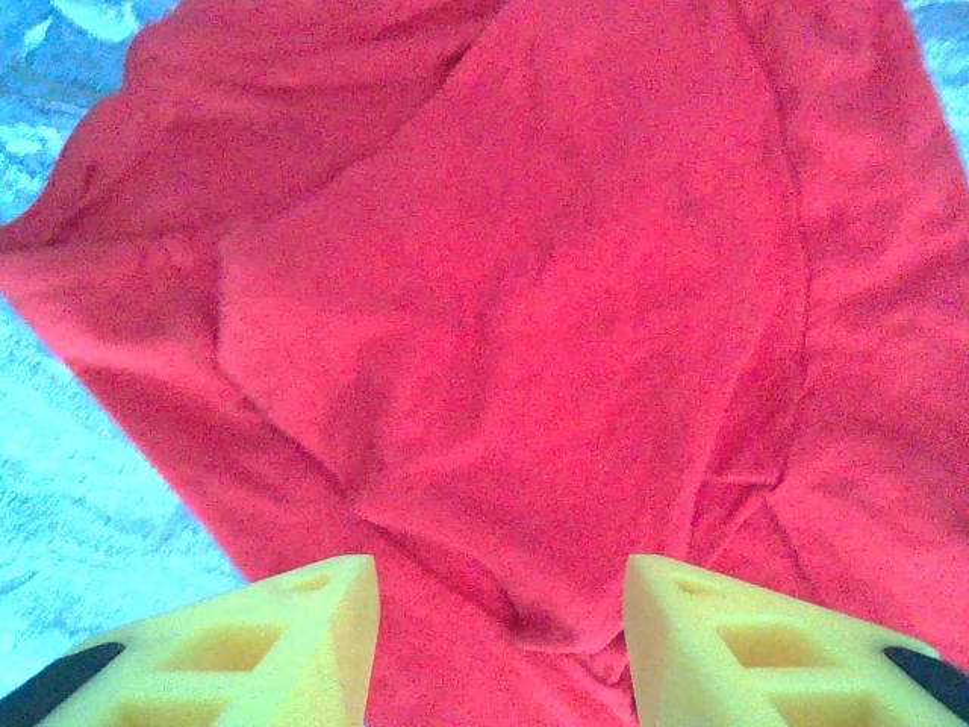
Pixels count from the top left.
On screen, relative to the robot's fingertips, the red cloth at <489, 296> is higher.
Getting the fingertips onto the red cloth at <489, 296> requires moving 0.3 cm left, 0.5 cm up and 12.5 cm forward.
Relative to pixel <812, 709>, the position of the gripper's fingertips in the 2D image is higher.
